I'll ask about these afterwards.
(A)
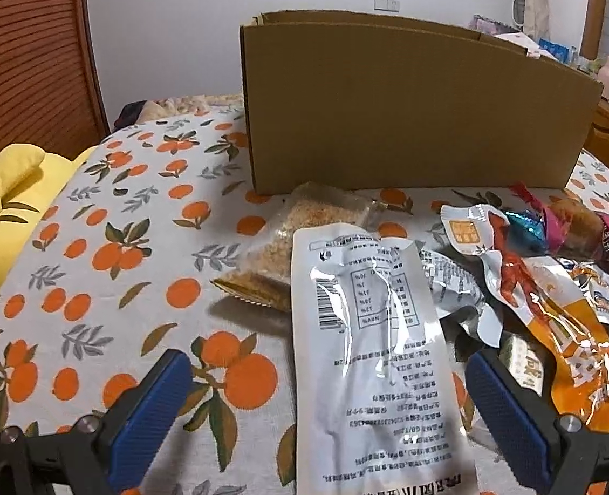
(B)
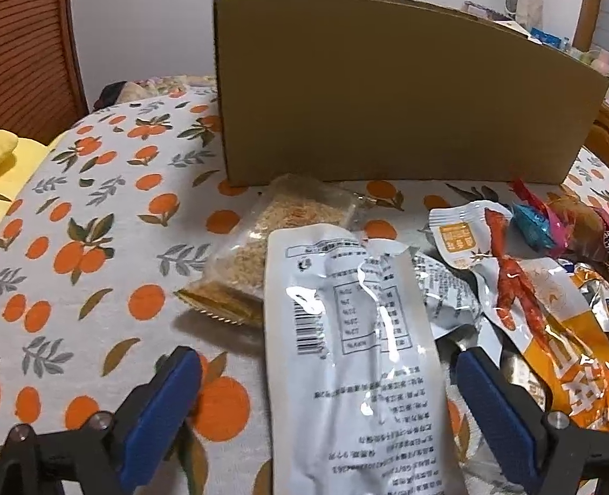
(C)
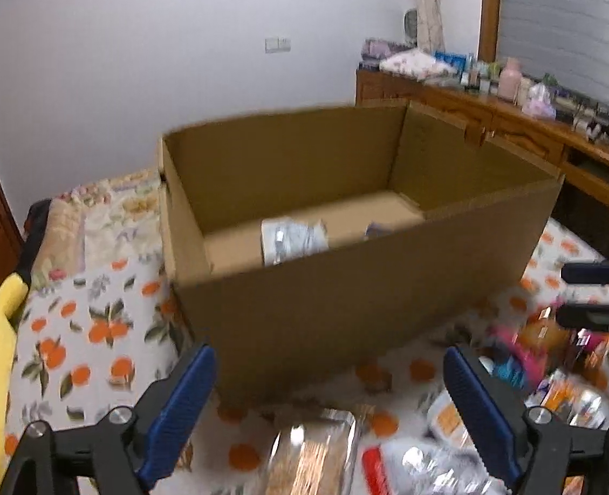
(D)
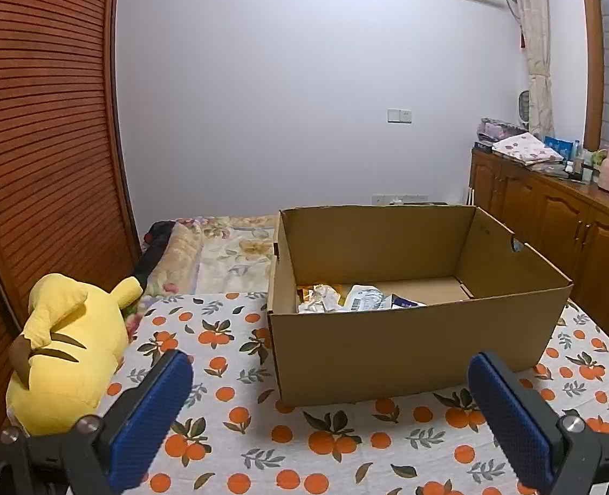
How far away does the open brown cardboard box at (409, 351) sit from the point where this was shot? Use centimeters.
~27.5 centimetres.
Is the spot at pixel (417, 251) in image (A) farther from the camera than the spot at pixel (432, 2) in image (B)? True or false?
False.
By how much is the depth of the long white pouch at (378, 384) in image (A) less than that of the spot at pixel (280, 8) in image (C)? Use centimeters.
154.8 centimetres.
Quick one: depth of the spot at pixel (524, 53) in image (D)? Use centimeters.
~177.2 centimetres.
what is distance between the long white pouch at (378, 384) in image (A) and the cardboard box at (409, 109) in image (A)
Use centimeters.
~17.3 centimetres.
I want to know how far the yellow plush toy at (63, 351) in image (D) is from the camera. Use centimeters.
~43.7 centimetres.
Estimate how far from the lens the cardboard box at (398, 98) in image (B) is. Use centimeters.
~17.9 centimetres.
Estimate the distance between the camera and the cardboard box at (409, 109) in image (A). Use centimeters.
~20.2 centimetres.
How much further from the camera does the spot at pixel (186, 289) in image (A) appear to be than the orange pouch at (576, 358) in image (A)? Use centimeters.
~6.2 centimetres.
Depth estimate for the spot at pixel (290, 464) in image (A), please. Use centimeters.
~11.0 centimetres.
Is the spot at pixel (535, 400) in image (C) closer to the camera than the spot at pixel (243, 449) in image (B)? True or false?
False.
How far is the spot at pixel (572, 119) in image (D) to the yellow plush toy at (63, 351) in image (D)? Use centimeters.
~252.0 centimetres.
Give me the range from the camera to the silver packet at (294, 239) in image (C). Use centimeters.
~32.8 centimetres.
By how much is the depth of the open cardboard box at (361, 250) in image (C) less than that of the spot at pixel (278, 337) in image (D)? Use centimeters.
10.6 centimetres.
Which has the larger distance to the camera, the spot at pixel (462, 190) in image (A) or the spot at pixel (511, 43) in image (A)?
The spot at pixel (511, 43) in image (A).
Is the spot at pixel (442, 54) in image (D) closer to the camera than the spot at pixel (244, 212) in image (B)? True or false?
False.
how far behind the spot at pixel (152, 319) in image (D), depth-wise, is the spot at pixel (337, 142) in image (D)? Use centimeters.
~166.0 centimetres.
